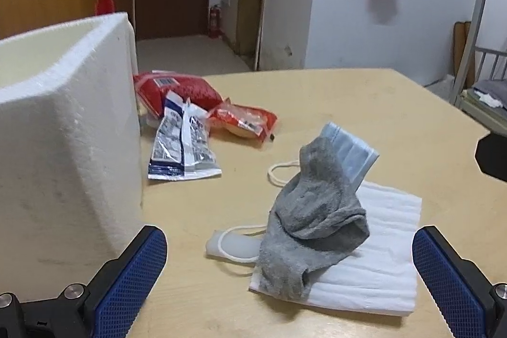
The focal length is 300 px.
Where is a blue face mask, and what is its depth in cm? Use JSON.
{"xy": [349, 152], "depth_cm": 23.0}
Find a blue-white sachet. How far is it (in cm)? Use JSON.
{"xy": [184, 145], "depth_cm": 30.4}
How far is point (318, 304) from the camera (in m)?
0.180
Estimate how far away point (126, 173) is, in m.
0.189
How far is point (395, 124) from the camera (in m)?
0.438
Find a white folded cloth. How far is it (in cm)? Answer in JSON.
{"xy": [378, 255], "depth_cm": 21.7}
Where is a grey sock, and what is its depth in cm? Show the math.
Location: (316, 221)
Edges: (273, 205), (358, 247)
Span in the image = sqrt((358 - 273)^2 + (247 - 205)^2) = 95 px
Physical span ≈ 7.3 cm
Depth = focal length * physical span / span in the image = 300 * 7.3 / 95 = 23.1 cm
